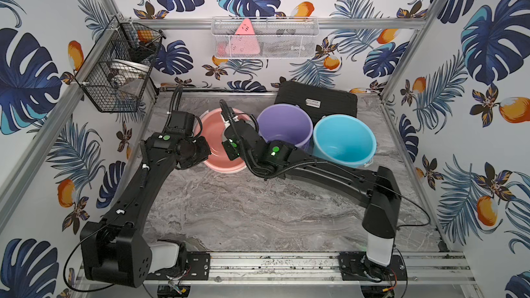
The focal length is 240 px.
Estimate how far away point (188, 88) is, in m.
1.31
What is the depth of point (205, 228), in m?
0.84
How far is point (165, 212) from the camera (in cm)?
86.9
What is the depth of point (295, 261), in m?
0.78
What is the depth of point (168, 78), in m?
1.25
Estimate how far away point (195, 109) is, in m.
1.18
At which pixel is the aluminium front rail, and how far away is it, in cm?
(226, 268), 76.7 cm
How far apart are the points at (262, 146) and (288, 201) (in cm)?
39.0
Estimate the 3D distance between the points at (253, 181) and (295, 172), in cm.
45.7
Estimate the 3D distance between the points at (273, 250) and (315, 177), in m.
0.42
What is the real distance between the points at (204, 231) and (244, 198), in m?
0.17
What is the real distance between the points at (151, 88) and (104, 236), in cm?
90.3
